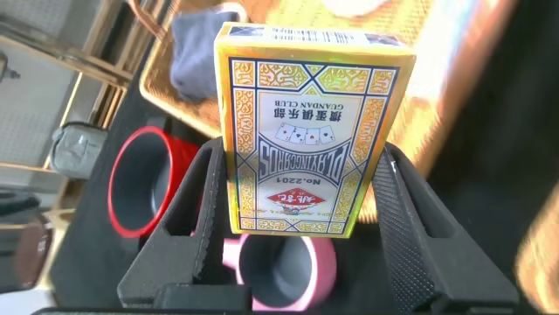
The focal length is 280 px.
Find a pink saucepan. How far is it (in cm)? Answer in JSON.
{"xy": [284, 266], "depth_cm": 30.9}
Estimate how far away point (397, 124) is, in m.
0.272
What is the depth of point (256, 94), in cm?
10.5
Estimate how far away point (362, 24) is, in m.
0.314
